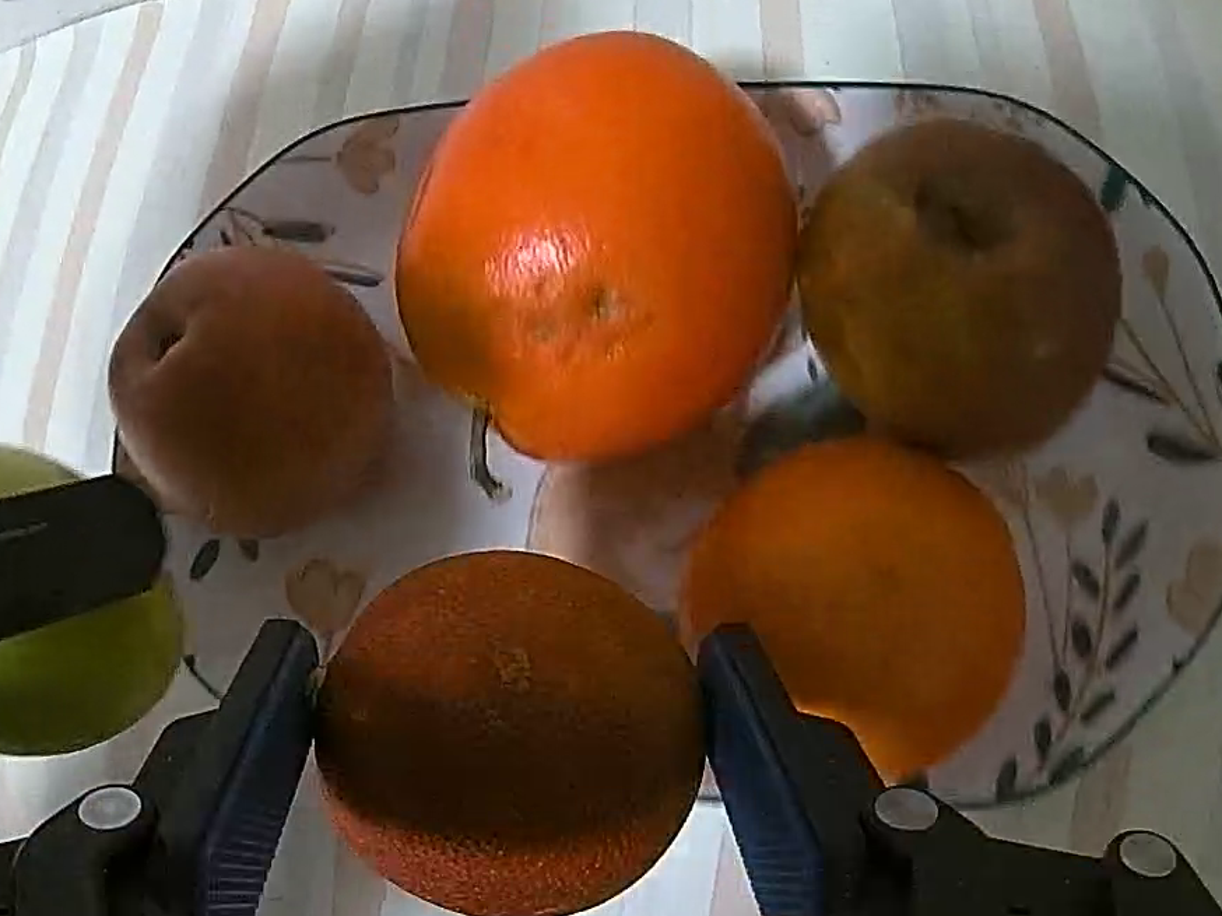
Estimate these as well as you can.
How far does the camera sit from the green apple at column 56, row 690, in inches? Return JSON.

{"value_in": 4.7}

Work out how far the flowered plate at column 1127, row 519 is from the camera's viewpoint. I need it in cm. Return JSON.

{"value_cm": 15.2}

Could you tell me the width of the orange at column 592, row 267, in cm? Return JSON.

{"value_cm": 7.1}

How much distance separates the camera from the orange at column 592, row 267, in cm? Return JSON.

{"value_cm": 13.9}

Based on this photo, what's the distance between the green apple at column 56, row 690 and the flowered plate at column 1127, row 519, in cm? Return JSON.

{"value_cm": 20.9}

